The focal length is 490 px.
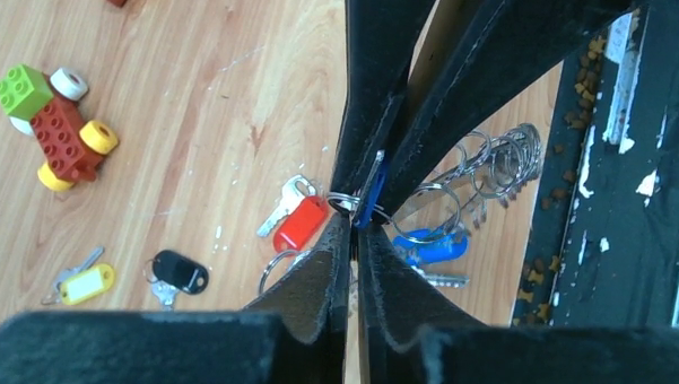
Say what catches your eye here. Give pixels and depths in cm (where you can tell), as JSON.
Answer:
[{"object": "blue-headed key", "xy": [373, 185], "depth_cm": 11.4}, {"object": "yellow-tagged key", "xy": [88, 286], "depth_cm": 38.5}, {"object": "black-headed key", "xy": [180, 271], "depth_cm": 36.2}, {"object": "keyring", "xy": [492, 159]}, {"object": "red-headed key", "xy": [303, 224], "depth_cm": 34.1}]

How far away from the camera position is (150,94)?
1.334 feet

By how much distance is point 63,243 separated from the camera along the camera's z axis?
16.05 inches

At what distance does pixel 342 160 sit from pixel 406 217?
21.3 centimetres

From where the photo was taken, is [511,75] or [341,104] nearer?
[511,75]

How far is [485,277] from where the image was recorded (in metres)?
0.301

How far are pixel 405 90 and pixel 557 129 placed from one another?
252 mm

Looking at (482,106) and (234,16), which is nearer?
(482,106)

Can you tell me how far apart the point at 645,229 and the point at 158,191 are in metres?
0.338

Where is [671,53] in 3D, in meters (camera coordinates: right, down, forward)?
(0.205, -0.085, 0.286)

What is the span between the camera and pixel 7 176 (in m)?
0.441

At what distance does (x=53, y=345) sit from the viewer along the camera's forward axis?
34 millimetres

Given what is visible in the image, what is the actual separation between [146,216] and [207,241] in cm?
5.9

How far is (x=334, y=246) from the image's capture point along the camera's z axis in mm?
112

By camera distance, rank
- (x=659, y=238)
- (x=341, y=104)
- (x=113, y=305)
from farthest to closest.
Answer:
(x=113, y=305)
(x=341, y=104)
(x=659, y=238)

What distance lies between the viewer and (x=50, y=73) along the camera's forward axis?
1.468 feet

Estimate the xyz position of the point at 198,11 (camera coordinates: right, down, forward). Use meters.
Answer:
(-0.118, -0.152, 0.406)

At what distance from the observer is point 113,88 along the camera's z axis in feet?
1.378
